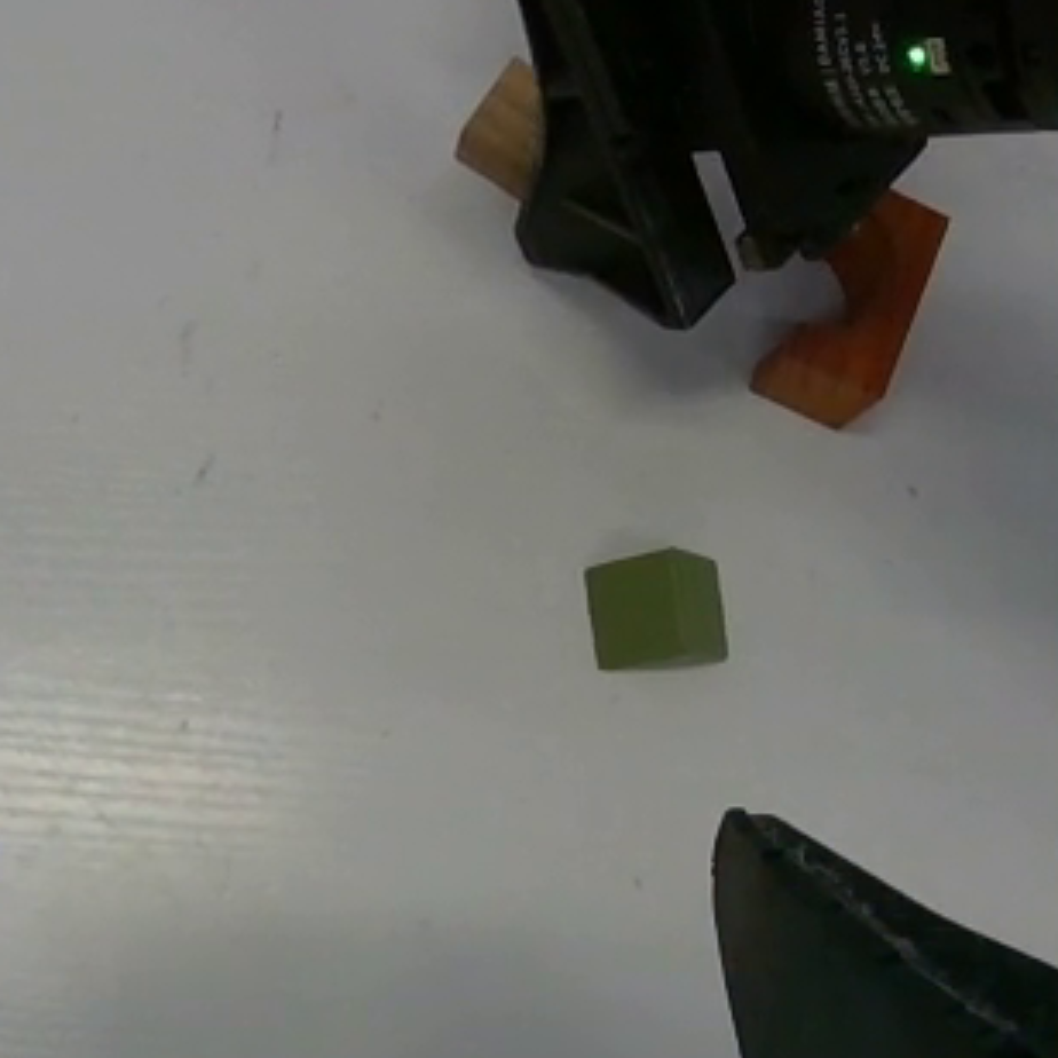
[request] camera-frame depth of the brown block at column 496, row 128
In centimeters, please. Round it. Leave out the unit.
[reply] 38
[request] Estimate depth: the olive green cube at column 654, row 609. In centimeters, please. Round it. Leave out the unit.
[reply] 36
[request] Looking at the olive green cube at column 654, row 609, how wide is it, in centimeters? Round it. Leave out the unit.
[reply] 4
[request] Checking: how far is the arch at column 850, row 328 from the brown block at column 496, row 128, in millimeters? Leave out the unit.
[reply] 113
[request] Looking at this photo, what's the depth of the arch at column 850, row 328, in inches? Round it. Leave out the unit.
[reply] 15
